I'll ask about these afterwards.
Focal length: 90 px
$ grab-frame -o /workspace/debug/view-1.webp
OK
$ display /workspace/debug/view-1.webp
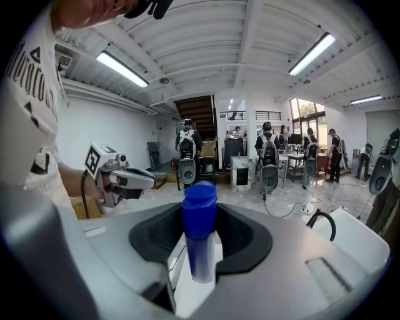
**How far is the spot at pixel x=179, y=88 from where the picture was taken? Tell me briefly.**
It's about 2.4m away.

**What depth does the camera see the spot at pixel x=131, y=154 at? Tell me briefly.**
I'd say 2.7m.

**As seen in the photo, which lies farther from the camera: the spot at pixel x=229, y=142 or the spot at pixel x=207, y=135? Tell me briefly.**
The spot at pixel x=207, y=135 lies farther out.

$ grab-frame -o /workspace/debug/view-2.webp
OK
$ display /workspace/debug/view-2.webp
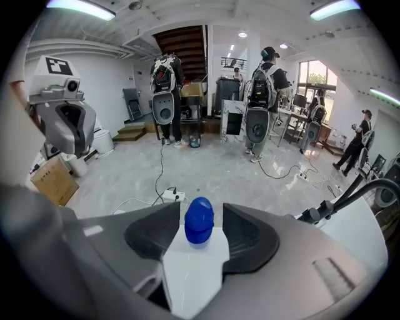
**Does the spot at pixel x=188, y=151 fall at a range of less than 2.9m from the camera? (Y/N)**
Y

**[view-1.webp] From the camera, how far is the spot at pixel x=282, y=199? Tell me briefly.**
Its depth is about 1.5m.

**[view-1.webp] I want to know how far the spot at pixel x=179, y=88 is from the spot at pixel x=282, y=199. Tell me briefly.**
Approximately 3.9m.

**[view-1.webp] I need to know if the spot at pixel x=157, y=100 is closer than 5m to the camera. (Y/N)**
Y

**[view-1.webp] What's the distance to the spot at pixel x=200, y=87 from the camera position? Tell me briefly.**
I'd estimate 2.4m.

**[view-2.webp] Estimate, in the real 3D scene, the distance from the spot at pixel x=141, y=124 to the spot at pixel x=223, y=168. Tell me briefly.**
That's roughly 2.6m.

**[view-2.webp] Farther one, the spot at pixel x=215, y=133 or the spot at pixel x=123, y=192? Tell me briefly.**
The spot at pixel x=215, y=133.

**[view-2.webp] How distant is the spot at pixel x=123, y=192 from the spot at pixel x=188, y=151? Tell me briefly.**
roughly 1.1m

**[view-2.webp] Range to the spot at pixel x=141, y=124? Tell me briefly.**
Somewhere near 2.4m.

